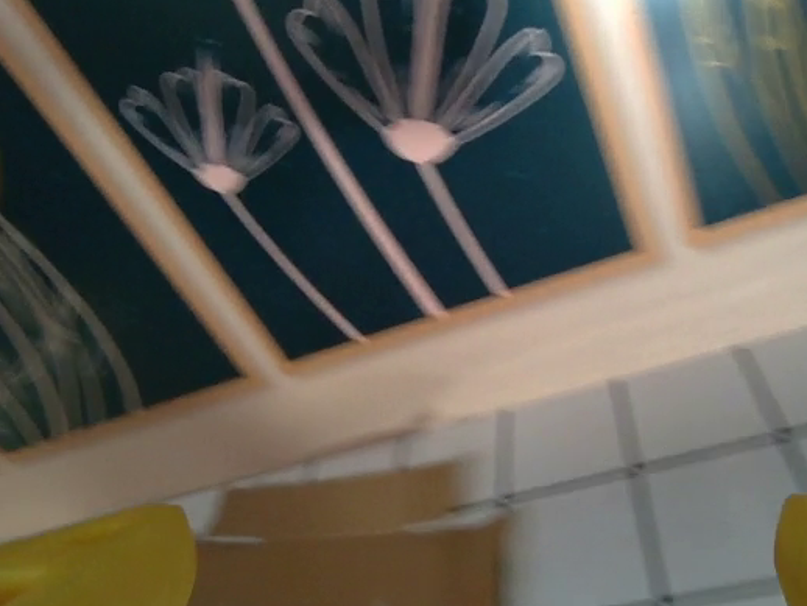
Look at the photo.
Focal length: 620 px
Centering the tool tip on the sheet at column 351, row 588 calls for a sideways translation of 0.088 m to the left.
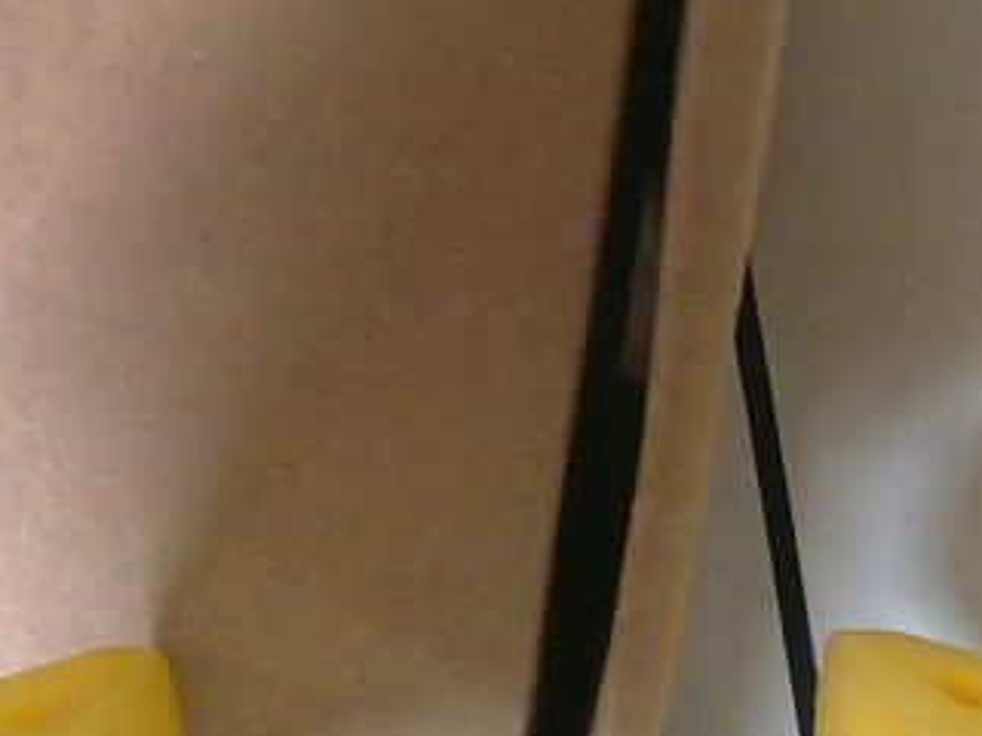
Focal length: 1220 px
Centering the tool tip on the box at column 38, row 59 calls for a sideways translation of 0.033 m to the left.
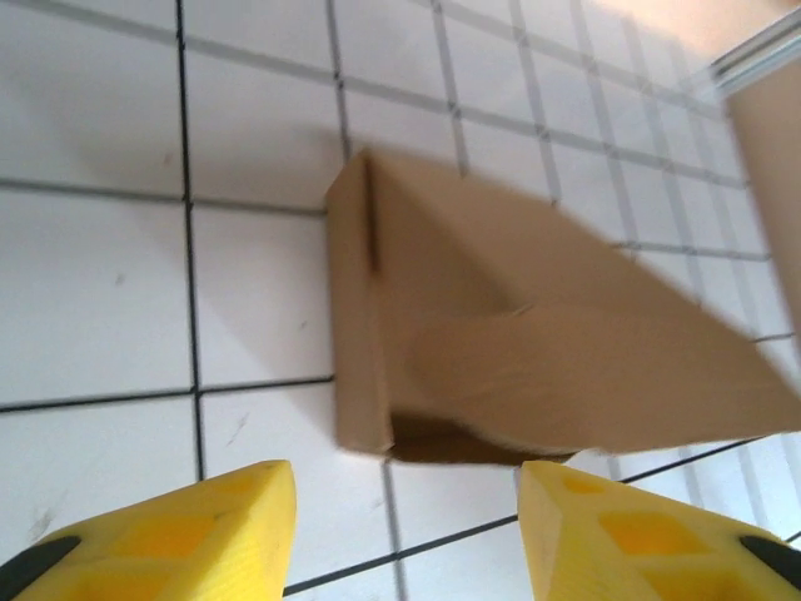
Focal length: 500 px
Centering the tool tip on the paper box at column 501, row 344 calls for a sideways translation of 0.030 m to the right.
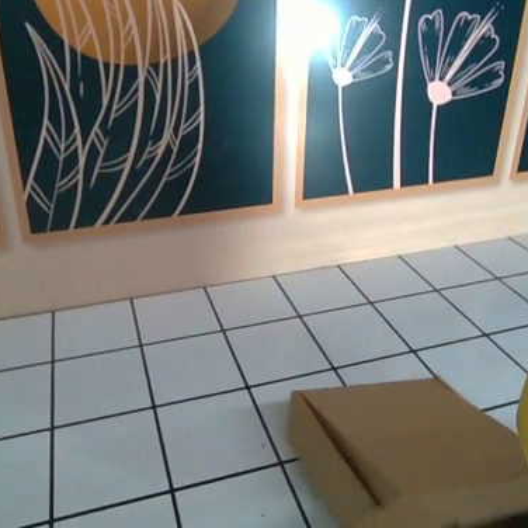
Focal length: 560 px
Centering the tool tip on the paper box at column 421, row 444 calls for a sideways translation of 0.145 m to the right.
